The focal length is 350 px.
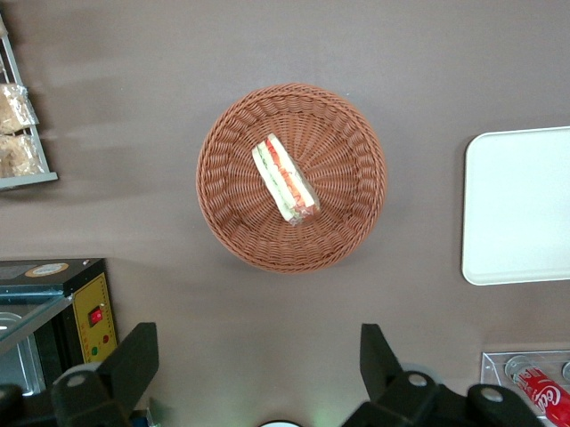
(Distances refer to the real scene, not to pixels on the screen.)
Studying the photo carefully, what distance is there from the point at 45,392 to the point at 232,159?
0.489 metres

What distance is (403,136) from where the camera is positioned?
567 mm

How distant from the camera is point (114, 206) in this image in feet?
1.990

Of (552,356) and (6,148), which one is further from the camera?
(552,356)

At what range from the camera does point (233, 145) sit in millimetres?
562

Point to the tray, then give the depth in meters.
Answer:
[521, 205], 0.585 meters

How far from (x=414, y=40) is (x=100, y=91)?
0.510 m

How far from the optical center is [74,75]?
0.559m

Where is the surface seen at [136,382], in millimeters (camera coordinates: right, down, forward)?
(-56, 61, 127)

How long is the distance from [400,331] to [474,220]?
24.2 cm

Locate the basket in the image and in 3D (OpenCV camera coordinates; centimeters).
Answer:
[351,160], at (10.4, -9.4, 56.4)

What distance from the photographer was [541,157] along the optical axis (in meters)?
0.566

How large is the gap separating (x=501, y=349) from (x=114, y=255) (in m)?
0.744

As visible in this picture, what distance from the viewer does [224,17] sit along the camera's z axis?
1.751 feet

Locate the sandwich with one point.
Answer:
[285,178]

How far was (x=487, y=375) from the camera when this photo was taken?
0.657 metres

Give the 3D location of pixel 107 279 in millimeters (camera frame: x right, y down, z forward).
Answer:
(-334, 114, 638)

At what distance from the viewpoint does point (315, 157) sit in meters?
0.558

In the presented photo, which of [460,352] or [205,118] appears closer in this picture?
[205,118]

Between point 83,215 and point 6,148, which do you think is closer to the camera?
point 6,148
